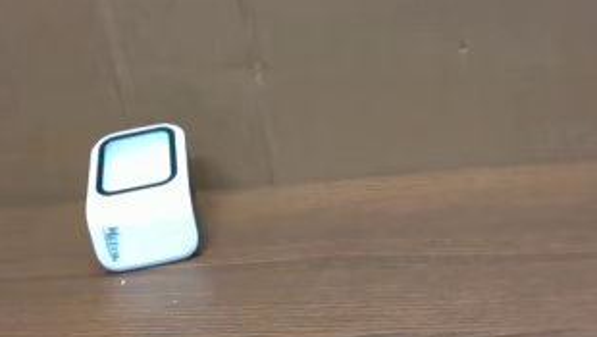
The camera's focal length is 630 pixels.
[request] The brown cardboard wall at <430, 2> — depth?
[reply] 56.9 centimeters
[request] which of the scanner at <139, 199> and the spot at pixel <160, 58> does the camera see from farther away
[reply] the spot at pixel <160, 58>
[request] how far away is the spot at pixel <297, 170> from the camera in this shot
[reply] 65.4 centimeters
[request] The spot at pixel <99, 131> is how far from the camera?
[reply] 67.6 centimeters
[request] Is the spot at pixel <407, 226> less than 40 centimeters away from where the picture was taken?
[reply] no
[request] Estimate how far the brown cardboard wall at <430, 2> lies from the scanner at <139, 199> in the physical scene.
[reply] 30.7 centimeters
